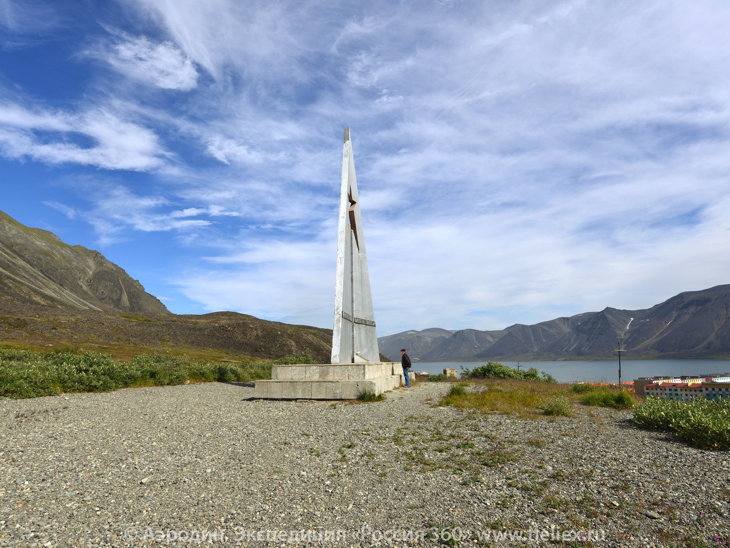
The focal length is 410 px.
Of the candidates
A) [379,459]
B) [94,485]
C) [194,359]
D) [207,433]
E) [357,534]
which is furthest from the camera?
[194,359]

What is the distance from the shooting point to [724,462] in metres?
6.48

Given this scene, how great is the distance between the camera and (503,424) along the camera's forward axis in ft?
33.5

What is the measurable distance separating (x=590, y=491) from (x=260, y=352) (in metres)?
45.4

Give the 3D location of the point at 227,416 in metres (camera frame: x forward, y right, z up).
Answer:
(11.86, -3.94, -4.09)

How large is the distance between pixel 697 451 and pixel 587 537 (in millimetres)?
4420

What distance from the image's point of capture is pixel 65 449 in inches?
317

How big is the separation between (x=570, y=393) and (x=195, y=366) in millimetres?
19448

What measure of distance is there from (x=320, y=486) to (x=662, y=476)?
16.3 ft

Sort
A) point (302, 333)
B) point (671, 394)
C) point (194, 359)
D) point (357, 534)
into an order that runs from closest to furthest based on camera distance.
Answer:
1. point (357, 534)
2. point (671, 394)
3. point (194, 359)
4. point (302, 333)

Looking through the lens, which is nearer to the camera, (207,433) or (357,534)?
(357,534)

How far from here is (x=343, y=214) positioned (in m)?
18.4

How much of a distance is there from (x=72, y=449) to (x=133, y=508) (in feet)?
12.4

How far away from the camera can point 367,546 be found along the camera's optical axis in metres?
4.48

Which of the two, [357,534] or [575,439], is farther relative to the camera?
[575,439]

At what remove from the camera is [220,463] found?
7.35 m

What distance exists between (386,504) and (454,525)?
1006 millimetres

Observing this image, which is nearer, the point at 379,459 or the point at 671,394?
the point at 379,459

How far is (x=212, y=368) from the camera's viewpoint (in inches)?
941

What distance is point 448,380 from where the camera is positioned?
2742 cm

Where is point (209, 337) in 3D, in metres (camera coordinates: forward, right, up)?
(49.02, -18.49, -7.64)

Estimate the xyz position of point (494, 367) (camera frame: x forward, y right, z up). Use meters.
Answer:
(27.85, 8.67, -6.30)

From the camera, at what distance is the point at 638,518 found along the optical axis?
4.73 meters
